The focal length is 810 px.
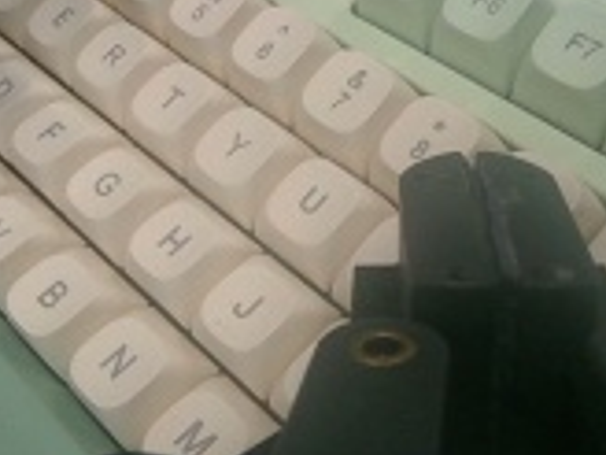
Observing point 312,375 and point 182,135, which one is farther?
point 182,135

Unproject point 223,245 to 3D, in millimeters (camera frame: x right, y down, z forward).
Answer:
(-12, 3, 132)

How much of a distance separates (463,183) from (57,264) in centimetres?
7.5

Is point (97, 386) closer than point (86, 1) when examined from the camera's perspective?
Yes

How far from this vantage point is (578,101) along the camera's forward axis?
12.3cm

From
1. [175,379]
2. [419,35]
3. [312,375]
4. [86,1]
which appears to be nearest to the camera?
[312,375]

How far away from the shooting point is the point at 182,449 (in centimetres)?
11.6

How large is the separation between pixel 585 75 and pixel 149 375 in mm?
81

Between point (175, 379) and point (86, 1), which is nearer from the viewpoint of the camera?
point (175, 379)

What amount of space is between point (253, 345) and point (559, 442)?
5.5cm

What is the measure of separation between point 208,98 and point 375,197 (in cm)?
3.9

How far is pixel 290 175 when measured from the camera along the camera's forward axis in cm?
13.4

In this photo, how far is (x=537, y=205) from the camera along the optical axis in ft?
0.289

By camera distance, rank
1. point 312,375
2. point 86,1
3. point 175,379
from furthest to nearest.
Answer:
point 86,1
point 175,379
point 312,375

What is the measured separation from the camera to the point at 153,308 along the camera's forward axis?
135 mm

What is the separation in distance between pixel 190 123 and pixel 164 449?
0.058 metres

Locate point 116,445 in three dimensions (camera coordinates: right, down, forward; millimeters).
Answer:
(-27, 32, 124)

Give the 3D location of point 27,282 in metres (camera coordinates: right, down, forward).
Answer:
(-0.044, 0.009, 0.138)

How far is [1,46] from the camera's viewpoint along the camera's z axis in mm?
175

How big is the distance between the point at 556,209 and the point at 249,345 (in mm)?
53

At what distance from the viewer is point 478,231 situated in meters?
0.084

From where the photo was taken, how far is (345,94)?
13.6 centimetres

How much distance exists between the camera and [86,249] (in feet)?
0.471
